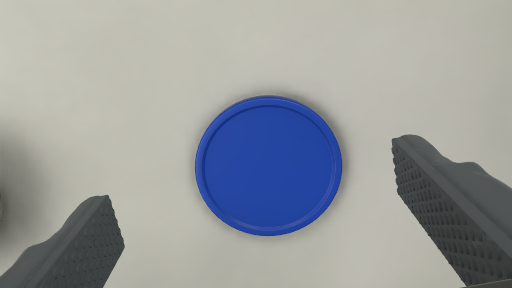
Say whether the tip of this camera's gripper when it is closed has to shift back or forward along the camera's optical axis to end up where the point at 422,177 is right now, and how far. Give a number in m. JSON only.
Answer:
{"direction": "back", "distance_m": 0.039}

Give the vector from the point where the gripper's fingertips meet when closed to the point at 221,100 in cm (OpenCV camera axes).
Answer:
(-2.3, -5.0, 14.1)

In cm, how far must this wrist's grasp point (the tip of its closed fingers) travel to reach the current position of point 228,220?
16.3

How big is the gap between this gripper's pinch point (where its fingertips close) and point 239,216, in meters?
0.163

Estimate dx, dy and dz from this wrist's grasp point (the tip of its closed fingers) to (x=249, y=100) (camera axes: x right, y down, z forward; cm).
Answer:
(-0.3, -4.9, 13.3)

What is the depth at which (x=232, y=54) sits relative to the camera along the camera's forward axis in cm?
31.7

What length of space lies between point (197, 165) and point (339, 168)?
10.0 cm

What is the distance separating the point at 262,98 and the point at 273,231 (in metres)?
0.100

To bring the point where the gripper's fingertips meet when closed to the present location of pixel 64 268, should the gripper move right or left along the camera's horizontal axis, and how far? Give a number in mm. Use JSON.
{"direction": "left", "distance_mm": 56}

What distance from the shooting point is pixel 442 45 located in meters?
0.315

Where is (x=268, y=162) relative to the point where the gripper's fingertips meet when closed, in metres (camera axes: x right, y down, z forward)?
(0.010, -0.007, 0.147)

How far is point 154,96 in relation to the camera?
325mm

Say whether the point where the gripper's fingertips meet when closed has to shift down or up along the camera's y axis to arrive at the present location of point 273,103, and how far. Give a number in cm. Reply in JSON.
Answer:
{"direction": "up", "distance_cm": 4.7}

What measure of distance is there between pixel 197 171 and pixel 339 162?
0.328 feet

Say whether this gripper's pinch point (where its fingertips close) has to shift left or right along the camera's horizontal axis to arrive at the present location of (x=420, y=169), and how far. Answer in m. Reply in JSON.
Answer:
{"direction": "right", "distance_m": 0.052}

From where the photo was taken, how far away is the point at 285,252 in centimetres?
36.1

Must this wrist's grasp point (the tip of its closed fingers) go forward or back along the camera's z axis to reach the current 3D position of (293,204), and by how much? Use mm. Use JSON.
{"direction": "forward", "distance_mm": 156}

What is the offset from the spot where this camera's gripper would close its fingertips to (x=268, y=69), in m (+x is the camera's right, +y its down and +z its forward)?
(0.009, -0.071, 0.135)

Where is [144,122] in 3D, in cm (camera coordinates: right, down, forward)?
(-7.9, -1.5, 33.1)

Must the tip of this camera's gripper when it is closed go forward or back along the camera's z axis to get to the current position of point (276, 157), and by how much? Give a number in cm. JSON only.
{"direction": "forward", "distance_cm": 14.6}
